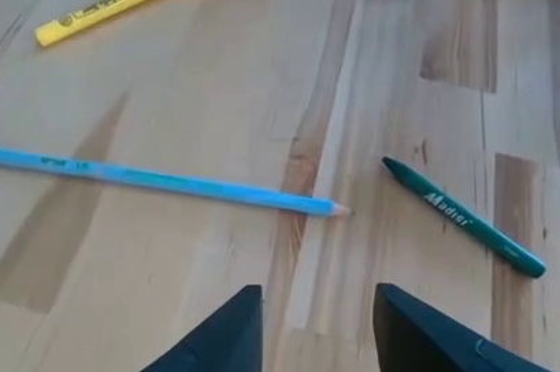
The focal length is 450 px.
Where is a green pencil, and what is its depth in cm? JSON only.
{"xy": [474, 224], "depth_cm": 20.6}
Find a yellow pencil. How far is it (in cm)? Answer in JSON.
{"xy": [123, 0], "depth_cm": 24.5}
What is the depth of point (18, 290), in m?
0.182
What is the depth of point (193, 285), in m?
0.188
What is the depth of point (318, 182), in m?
0.214
